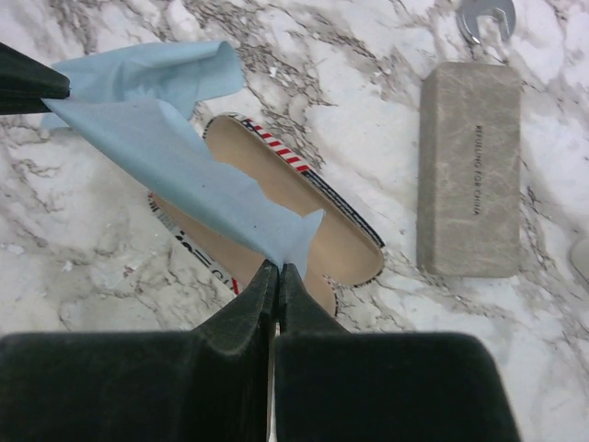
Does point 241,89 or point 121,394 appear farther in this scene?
point 241,89

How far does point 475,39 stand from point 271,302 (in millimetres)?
307

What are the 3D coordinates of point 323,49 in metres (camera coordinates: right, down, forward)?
(0.022, -0.144, 0.297)

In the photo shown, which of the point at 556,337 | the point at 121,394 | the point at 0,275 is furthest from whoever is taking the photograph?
the point at 556,337

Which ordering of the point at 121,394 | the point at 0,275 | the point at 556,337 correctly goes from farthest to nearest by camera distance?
the point at 556,337
the point at 0,275
the point at 121,394

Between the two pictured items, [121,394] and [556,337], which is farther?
[556,337]

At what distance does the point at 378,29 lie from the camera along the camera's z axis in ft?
0.985

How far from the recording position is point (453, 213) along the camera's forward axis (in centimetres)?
26.2

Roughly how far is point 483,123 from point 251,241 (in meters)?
0.216

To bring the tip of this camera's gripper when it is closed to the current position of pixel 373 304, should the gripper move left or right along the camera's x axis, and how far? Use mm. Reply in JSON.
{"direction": "right", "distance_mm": 67}

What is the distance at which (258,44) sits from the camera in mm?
294

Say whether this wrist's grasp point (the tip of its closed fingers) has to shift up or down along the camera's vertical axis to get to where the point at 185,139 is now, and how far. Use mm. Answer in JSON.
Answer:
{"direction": "up", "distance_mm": 56}

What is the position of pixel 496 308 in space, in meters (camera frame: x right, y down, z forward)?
(0.165, 0.070, 0.296)

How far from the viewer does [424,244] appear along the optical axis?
27.7cm

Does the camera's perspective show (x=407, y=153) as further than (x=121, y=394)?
Yes

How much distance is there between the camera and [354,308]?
28.9 cm

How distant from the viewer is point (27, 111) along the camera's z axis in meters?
0.132

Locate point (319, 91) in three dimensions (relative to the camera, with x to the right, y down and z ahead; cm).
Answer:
(1.8, -10.8, 29.5)

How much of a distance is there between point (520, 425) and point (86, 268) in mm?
372

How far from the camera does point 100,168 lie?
11.11 inches

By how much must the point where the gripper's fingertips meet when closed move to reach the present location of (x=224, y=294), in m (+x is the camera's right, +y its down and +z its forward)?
(-0.052, 0.036, 0.135)

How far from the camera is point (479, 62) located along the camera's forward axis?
0.304 metres

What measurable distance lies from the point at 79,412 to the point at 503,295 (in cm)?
33.1

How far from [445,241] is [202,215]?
188mm

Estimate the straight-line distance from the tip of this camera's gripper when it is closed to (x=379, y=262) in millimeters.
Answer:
119

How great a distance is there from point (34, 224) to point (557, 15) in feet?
1.537

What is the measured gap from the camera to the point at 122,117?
143mm
